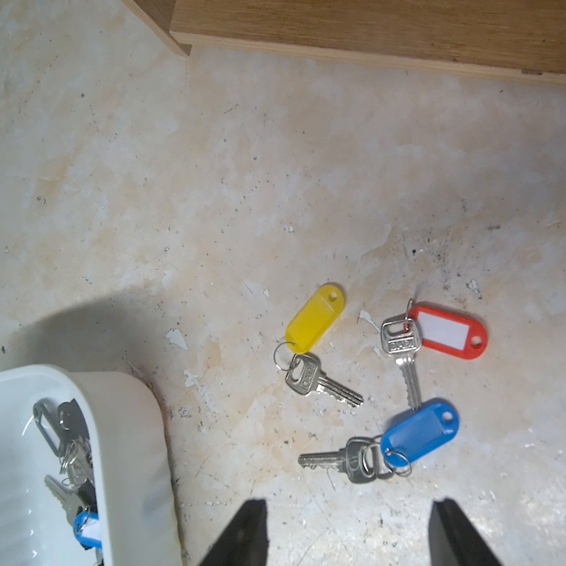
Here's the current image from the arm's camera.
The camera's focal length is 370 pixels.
If this image loads line by line from the top down, which of the yellow-tagged key at (323, 309) or the blue-tagged key at (426, 431) appears on screen first?
=> the yellow-tagged key
Imagine wiping the image blank with a sideways stroke beginning at the right border. Does the red-tagged key at (451, 334) vanish ahead of the centre point?
=> yes
If you read the photo like a line of Hebrew text, does the blue-tagged key at (426, 431) come after or before the middle?
=> before
If we cropped this photo down to only its left half, would the red-tagged key at (451, 334) still be in it?
=> no
